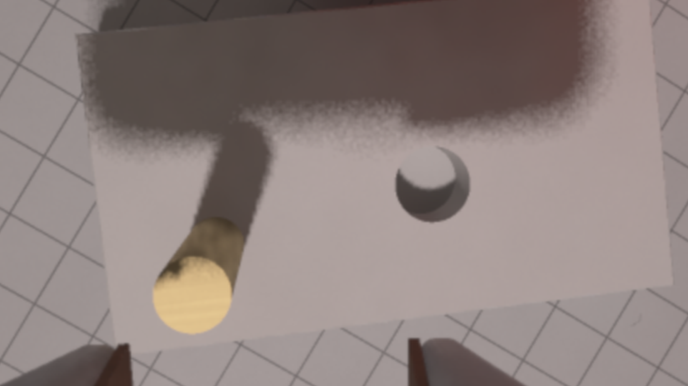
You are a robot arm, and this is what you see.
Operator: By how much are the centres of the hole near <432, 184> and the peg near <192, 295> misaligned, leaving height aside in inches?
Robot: 2
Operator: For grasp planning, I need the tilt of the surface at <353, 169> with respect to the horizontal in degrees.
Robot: 0
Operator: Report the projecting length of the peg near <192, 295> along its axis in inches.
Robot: 2
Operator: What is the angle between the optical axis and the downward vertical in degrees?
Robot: 7
